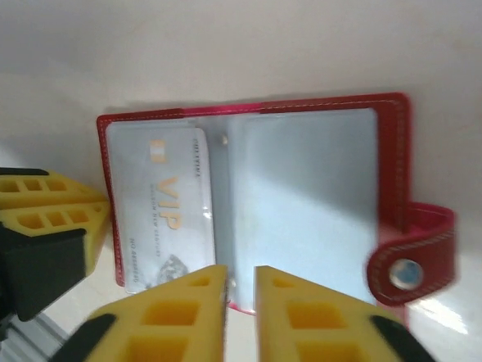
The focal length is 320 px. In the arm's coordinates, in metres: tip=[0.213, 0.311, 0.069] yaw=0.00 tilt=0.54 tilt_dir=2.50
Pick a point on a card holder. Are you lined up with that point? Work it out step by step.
Card holder: pixel (310, 181)
Where the gripper would land: (295, 222)
Gap right in the image ≈ 0.005 m
Gap up in the image ≈ 0.019 m
Image right, in the arm's axes = (cos(yaw), sin(yaw)) = (cos(0.00), sin(0.00)) = (1.000, 0.000)
Image up, in the arm's axes = (-sin(yaw), cos(yaw)) = (0.000, 1.000)
Move = gap right * image right + gap up * image up = 0.005 * (1.000, 0.000) + 0.019 * (0.000, 1.000) = (0.005, 0.019) m
Goal = tip + move = (0.213, 0.311) + (0.005, 0.019) = (0.218, 0.330) m
Distance to move = sqrt(0.005^2 + 0.019^2) = 0.01965 m
Lined up (within 0.02 m)? 0.01965 < 0.02, so yes
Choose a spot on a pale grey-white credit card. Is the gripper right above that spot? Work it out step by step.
Pale grey-white credit card: pixel (159, 163)
Where the gripper would land: (295, 222)
Gap right in the image ≈ -0.072 m
Gap up in the image ≈ 0.022 m
Image right, in the arm's axes = (cos(yaw), sin(yaw)) = (cos(0.00), sin(0.00)) = (1.000, 0.000)
Image up, in the arm's axes = (-sin(yaw), cos(yaw)) = (0.000, 1.000)
Move = gap right * image right + gap up * image up = -0.072 * (1.000, 0.000) + 0.022 * (0.000, 1.000) = (-0.072, 0.022) m
Goal = tip + move = (0.213, 0.311) + (-0.072, 0.022) = (0.141, 0.333) m
Distance to move = sqrt((-0.072)^2 + 0.022^2) = 0.075 m
Lined up (within 0.02 m)? 0.075 >= 0.02, so no
